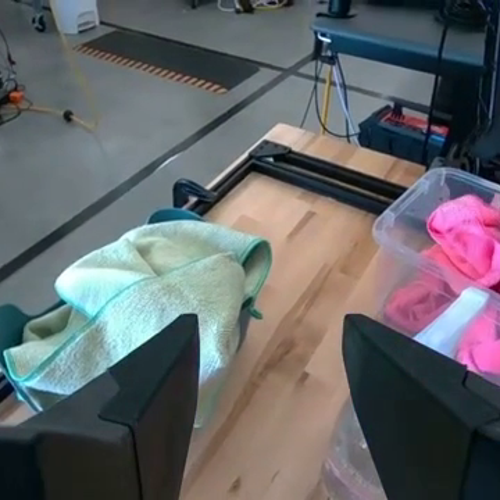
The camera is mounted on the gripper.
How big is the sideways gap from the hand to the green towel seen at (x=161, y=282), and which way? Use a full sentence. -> Compared with the fingertips, the green towel seen at (x=161, y=282) sits off to the side by 0.072 m left.
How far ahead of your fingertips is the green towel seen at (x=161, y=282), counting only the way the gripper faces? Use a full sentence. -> The remaining forward travel before the fingers are even with the green towel seen at (x=161, y=282) is 0.267 m.
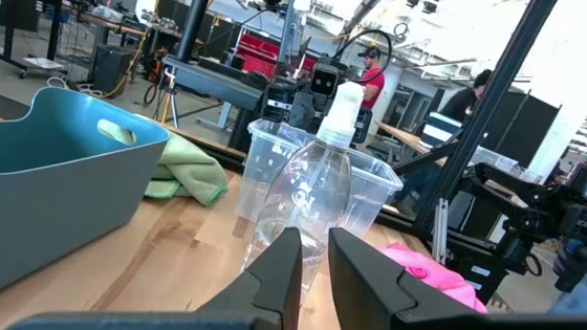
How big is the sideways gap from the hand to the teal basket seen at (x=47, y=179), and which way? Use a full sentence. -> Compared with the fingertips, the teal basket seen at (x=47, y=179) sits off to the side by 0.187 m left.
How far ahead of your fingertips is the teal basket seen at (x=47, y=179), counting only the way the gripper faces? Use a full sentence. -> The remaining forward travel before the fingers are even with the teal basket seen at (x=47, y=179) is 0.138 m.
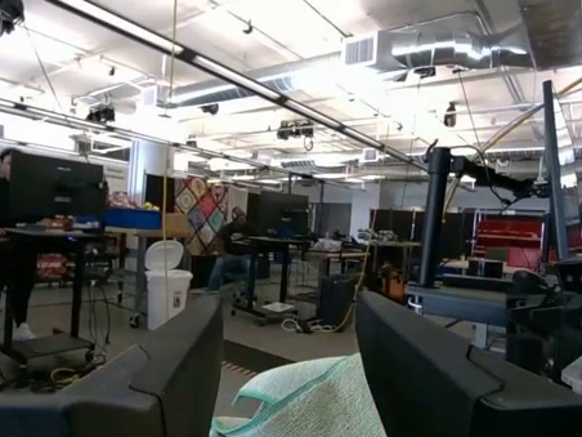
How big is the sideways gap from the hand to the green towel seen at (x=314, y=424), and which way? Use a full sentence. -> Compared with the fingertips, the green towel seen at (x=314, y=424) sits off to the side by 0.033 m right.
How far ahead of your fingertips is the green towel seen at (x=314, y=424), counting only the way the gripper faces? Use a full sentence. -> The remaining forward travel before the fingers are even with the green towel seen at (x=314, y=424) is 0.135 m.
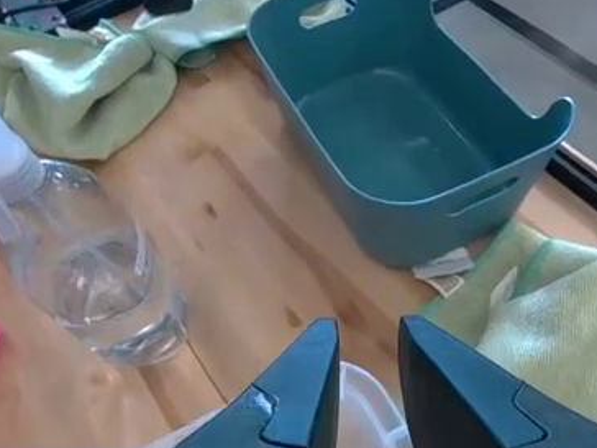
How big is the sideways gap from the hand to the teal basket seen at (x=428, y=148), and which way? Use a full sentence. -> Compared with the fingertips, the teal basket seen at (x=428, y=148) sits off to the side by 0.084 m right.
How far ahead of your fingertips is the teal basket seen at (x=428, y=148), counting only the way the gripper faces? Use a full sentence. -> The remaining forward travel before the fingers are even with the teal basket seen at (x=428, y=148) is 0.430 m.
